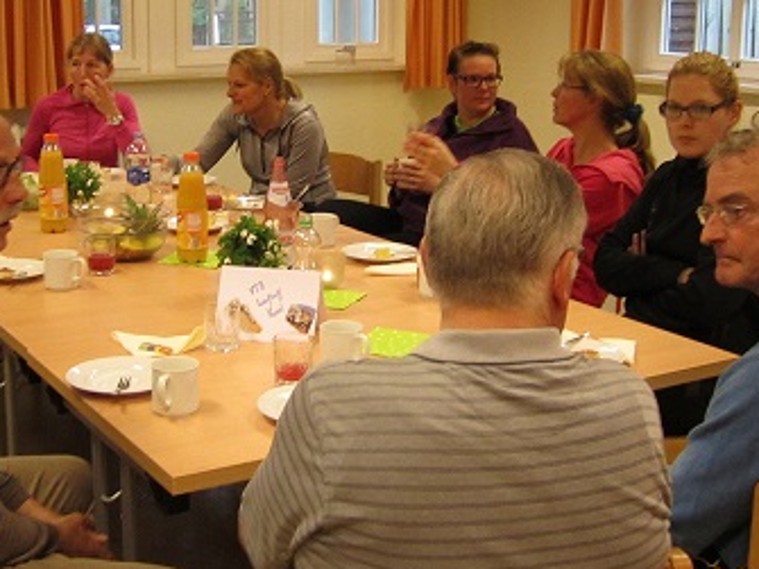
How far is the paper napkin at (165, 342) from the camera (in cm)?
254.1
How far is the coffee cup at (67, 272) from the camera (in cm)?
306.2
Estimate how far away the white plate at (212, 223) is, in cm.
386.7
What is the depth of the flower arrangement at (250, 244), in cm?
306.2
